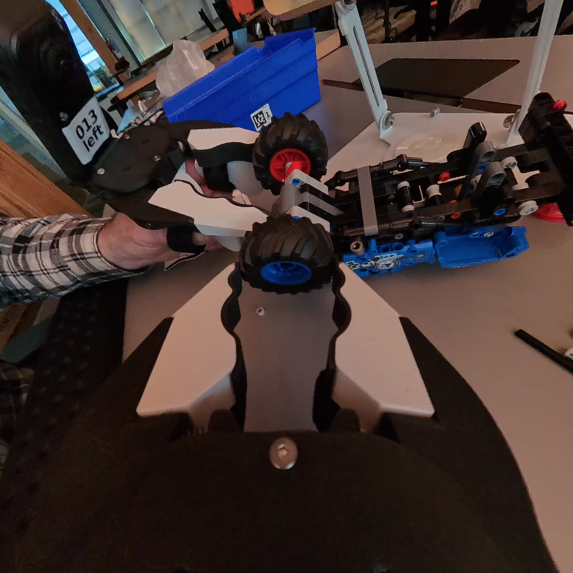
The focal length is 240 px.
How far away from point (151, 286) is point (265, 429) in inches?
9.42

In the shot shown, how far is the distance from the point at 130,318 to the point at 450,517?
33.1cm

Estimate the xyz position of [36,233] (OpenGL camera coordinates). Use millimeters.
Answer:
(-296, 63, -285)

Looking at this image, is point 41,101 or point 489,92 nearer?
point 41,101

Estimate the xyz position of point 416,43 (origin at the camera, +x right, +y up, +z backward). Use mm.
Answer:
(260, 485, -480)

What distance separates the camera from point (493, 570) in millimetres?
36

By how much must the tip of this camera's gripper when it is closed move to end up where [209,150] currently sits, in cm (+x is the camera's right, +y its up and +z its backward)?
(-6.1, 9.2, -3.6)

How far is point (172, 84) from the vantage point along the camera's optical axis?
72.3 centimetres

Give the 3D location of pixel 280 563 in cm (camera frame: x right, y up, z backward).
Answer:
(-0.1, -4.2, -3.7)

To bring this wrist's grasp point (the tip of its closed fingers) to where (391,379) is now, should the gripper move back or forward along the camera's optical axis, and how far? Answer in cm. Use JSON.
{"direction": "back", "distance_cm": 8.4}

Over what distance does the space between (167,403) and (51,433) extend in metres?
0.238

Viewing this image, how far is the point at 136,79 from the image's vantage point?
4.927 ft

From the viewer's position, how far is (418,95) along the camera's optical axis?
1.195 ft

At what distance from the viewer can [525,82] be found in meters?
0.287

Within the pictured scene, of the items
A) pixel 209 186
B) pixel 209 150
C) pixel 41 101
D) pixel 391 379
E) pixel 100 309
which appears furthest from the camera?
pixel 100 309

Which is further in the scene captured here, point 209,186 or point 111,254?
point 111,254

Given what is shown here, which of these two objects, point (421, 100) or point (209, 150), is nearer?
point (209, 150)

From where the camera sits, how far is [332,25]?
2045 millimetres

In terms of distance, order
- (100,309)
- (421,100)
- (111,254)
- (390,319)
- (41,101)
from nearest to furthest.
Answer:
(390,319), (41,101), (111,254), (100,309), (421,100)

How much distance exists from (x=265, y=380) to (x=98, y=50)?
17.093ft

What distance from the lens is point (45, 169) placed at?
3.573 m

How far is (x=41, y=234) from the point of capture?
283 mm

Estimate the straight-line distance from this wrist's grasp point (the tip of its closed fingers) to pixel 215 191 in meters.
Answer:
0.128

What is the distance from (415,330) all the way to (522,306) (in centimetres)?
12.7

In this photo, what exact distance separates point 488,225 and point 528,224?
3.41 inches

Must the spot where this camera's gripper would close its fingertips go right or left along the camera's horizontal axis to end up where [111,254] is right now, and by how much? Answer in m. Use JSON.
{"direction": "left", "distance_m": 0.191}

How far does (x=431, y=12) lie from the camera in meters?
1.803
